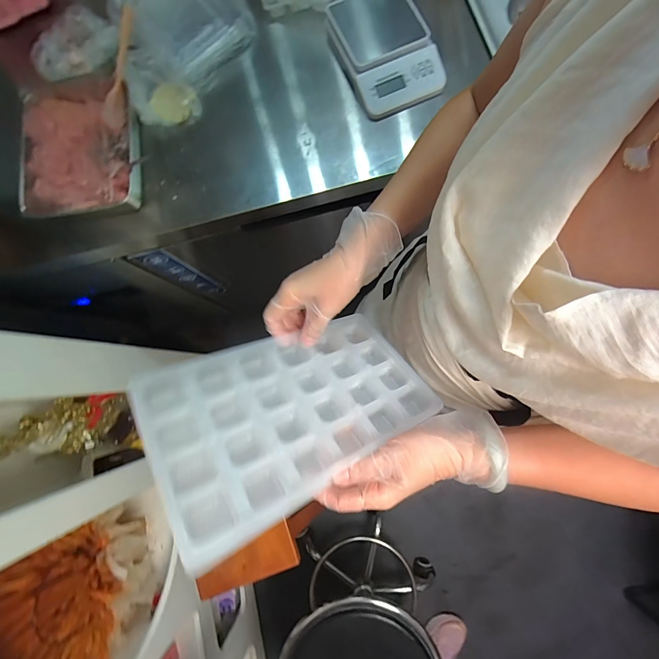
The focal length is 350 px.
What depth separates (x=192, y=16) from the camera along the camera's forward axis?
0.691 m

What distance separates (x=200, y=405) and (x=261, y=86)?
2.179 ft

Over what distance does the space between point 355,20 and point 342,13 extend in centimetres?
3.7

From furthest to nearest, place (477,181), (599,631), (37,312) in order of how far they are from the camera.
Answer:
(599,631) → (37,312) → (477,181)

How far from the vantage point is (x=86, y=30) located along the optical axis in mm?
742

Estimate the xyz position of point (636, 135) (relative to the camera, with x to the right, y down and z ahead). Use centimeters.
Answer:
(13.8, -8.7, 14.2)

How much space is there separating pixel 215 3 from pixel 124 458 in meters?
1.043

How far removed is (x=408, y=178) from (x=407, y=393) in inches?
8.98

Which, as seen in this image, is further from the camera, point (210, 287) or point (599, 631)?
point (599, 631)

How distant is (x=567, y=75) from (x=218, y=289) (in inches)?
38.86

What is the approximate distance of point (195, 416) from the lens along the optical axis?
303mm

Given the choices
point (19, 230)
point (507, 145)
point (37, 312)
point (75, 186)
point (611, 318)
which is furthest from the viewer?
point (37, 312)

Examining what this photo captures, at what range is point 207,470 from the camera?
274 millimetres

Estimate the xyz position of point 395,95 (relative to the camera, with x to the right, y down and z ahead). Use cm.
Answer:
(12.6, -43.6, 61.9)

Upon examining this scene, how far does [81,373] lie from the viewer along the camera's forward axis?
0.750 meters

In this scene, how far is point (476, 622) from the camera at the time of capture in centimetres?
124.9

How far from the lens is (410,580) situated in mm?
1204

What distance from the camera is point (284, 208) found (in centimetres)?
65.9

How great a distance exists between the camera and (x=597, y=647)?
1210 millimetres

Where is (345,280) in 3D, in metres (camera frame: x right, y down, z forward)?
(0.017, -0.049, 0.338)

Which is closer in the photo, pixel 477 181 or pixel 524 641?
pixel 477 181

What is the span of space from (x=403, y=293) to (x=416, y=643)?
0.815 m

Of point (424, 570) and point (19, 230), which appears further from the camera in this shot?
point (424, 570)
